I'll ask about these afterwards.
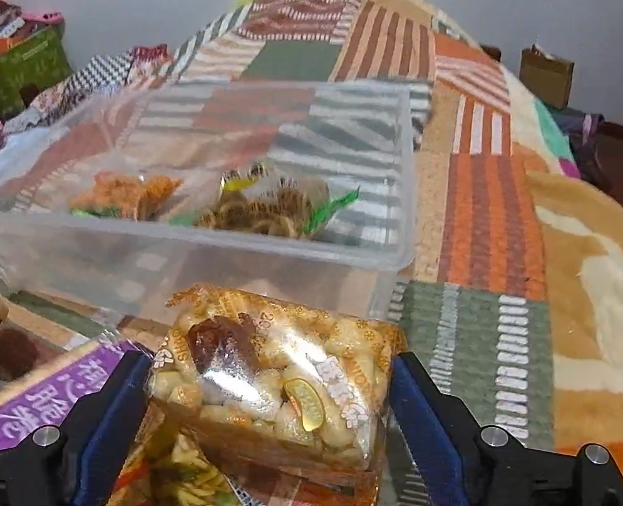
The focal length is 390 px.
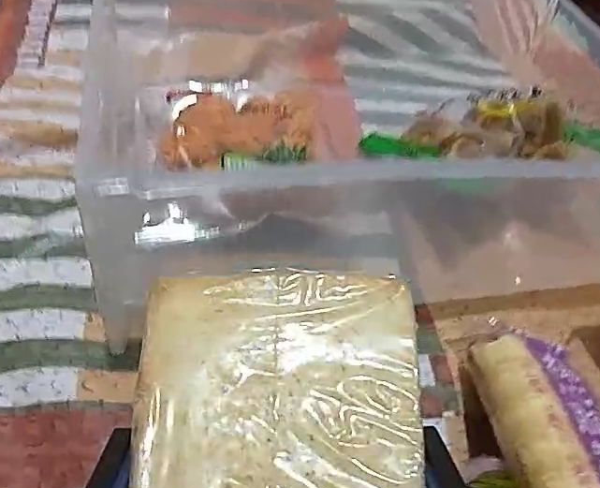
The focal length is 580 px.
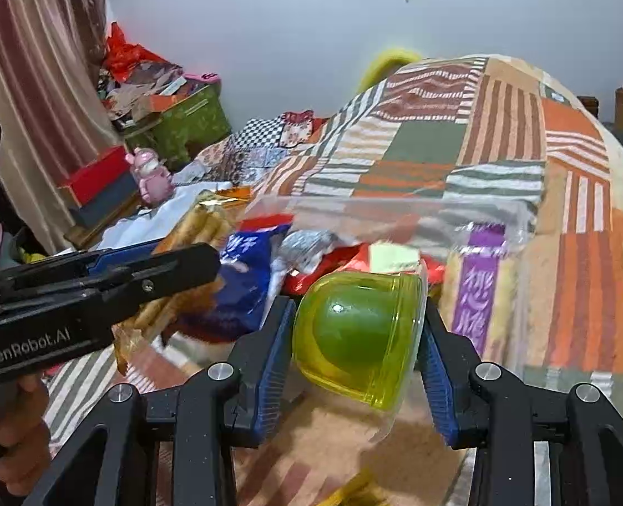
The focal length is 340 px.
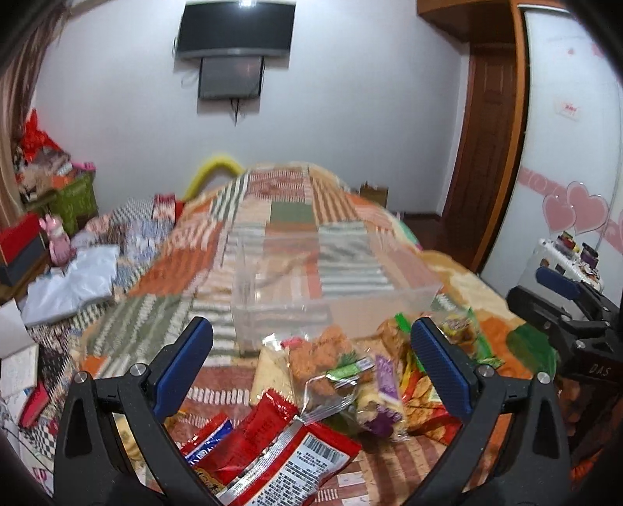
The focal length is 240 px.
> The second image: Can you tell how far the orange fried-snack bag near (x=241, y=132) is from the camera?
228 mm
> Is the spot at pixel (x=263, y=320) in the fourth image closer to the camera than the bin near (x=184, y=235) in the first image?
no
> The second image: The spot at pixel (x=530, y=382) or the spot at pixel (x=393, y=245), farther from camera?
the spot at pixel (x=393, y=245)
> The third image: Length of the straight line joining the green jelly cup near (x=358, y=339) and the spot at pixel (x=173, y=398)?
53 mm
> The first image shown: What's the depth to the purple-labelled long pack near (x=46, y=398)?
117 mm
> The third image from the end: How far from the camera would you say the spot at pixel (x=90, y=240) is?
143 mm
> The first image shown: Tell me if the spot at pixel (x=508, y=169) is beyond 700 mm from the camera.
no
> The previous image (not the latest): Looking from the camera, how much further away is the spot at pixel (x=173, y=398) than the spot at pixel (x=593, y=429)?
29 mm
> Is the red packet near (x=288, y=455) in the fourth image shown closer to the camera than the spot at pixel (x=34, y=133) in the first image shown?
yes
